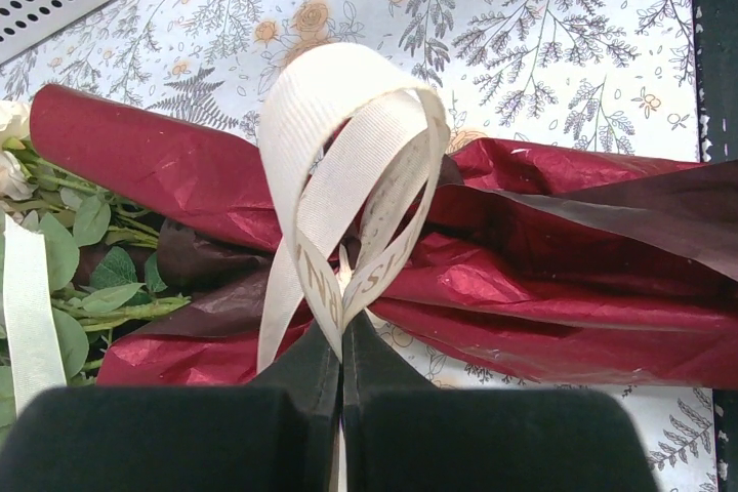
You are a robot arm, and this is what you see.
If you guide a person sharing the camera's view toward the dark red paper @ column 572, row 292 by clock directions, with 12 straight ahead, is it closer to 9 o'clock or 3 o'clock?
3 o'clock
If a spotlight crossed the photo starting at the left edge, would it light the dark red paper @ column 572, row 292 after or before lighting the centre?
after
